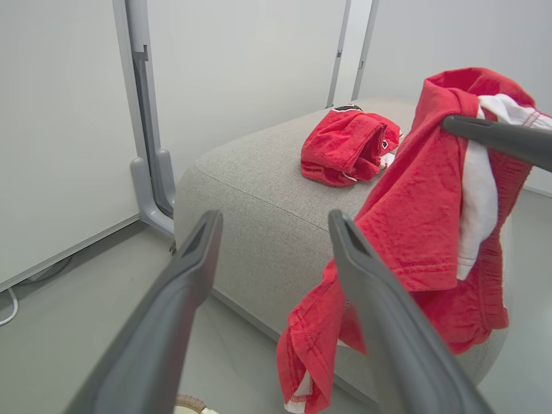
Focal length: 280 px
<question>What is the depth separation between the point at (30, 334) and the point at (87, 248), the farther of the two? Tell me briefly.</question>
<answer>About 8.3 in further away.</answer>
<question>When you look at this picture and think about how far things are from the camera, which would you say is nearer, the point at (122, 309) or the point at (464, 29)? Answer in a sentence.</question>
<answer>The point at (122, 309) is in front.</answer>
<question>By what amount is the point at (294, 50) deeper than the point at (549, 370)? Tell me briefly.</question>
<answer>Approximately 20.2 in.</answer>
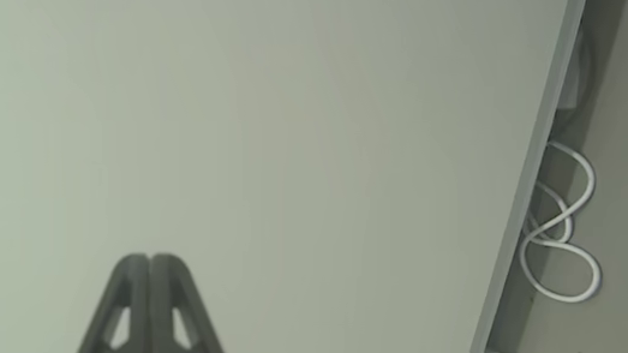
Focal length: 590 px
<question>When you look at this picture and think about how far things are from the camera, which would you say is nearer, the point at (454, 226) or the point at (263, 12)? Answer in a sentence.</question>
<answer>The point at (263, 12) is in front.</answer>
